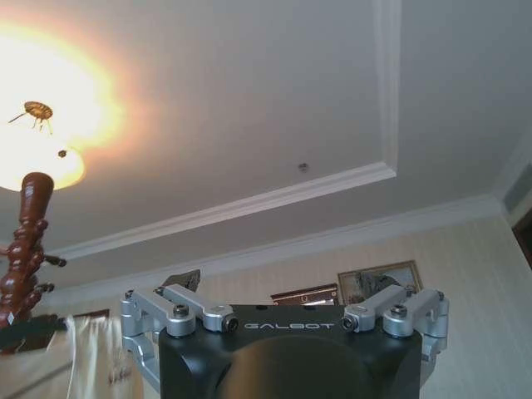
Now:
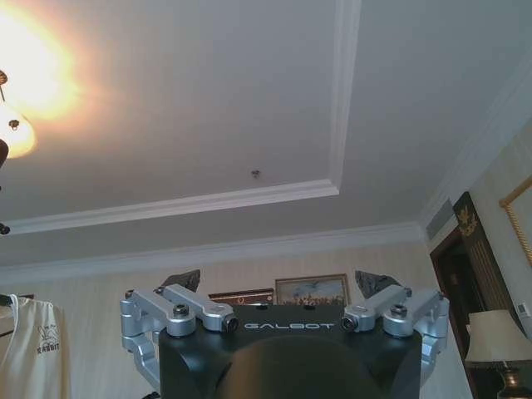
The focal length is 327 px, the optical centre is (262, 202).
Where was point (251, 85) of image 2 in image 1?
[286, 74]
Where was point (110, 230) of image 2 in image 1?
[167, 242]
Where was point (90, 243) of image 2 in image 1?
[151, 256]
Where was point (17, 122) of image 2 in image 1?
[64, 152]
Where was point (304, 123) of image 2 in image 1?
[349, 105]
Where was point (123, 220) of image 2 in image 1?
[178, 231]
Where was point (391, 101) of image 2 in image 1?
[448, 63]
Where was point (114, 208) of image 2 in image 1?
[168, 220]
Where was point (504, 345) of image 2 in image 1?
out of view
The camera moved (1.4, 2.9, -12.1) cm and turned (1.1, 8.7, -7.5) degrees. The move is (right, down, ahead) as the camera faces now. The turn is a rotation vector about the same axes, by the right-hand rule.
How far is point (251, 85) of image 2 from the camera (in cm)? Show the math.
Same point in image 1: (286, 74)
Lens distortion: small
With the camera's turn undone = (286, 74) rotated by (-1.1, -8.7, 7.5) degrees = (252, 83)
Parallax in y = 83 - 85 = -2 px, too small to triangulate
Depth: about 199.3 cm
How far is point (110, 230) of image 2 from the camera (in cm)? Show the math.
Same point in image 1: (167, 242)
Lens distortion: small
With the camera's turn undone = (167, 242) rotated by (-1.1, -8.7, 7.5) degrees = (105, 234)
Parallax in x = 105 - 110 = -5 px, too small to triangulate
Depth: about 349.4 cm
